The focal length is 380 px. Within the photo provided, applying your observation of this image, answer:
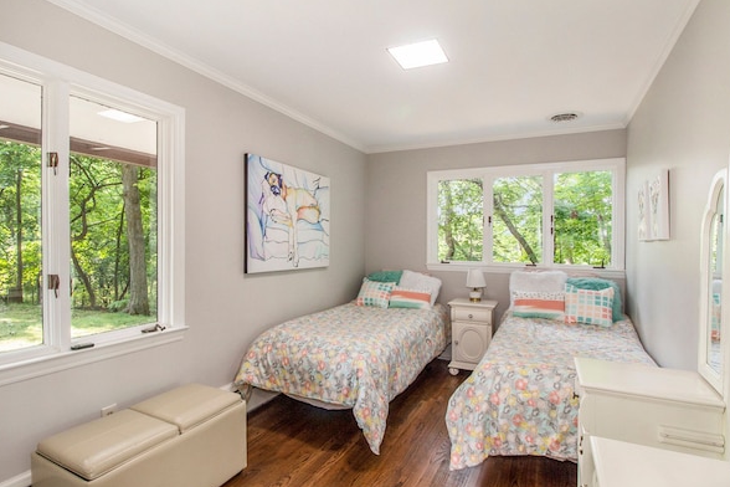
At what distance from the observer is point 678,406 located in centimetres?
136

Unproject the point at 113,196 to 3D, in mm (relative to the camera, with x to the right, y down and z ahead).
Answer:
(-1418, -261, 2190)

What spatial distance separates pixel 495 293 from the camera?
13.5 feet

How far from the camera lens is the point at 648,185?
2.53 m

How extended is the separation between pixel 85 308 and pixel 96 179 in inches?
27.3

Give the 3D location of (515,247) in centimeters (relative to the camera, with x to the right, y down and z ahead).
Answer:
(161, 5, 407)

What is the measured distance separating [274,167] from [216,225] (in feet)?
2.48

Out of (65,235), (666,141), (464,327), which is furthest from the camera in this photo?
(464,327)

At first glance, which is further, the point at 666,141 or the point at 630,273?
the point at 630,273

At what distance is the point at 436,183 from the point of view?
4.45m

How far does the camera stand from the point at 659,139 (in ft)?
7.82

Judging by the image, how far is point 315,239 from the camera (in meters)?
3.71

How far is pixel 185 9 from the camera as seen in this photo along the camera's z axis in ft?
6.38

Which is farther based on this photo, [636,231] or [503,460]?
[636,231]

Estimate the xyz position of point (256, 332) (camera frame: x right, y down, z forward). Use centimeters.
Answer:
(-85, 70, 301)

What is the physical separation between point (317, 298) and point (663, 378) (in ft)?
9.21

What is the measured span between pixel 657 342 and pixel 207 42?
325 cm

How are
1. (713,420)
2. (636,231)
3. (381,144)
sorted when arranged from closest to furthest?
1. (713,420)
2. (636,231)
3. (381,144)

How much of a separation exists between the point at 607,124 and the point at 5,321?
15.1ft

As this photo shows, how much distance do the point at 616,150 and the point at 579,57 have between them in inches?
67.2

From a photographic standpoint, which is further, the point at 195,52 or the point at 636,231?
the point at 636,231

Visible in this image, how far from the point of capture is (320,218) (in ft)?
12.4

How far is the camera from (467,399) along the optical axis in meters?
2.13
